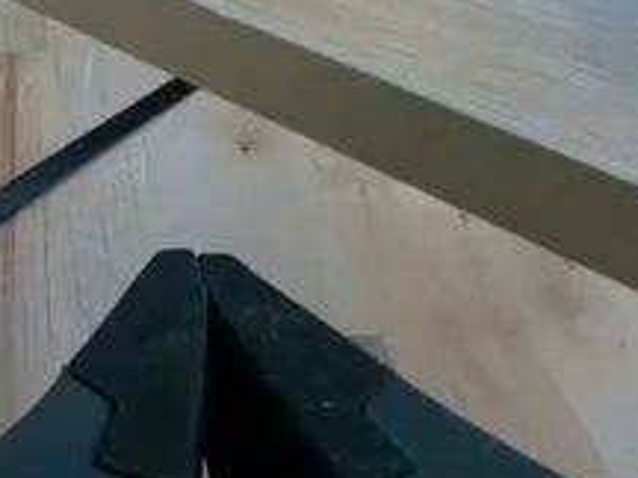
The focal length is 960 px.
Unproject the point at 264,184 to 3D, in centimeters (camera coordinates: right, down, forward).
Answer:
(-2.0, -1.9, 33.5)

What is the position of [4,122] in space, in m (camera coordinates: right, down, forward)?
(-0.115, -0.042, 0.335)

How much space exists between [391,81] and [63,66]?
0.939 ft

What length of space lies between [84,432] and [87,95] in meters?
0.309

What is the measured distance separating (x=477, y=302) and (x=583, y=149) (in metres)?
0.208

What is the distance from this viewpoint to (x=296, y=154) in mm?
350

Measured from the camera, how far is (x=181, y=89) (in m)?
0.369

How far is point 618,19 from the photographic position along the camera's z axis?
131 mm

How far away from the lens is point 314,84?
11.3cm

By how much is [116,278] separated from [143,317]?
206mm

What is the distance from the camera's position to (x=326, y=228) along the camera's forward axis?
32.4 centimetres

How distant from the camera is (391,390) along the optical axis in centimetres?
7.6

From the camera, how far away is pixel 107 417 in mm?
66

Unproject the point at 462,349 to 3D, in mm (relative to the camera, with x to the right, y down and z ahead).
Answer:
(38, 31, 294)

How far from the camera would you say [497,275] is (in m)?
0.322

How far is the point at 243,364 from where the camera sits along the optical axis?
0.081 m
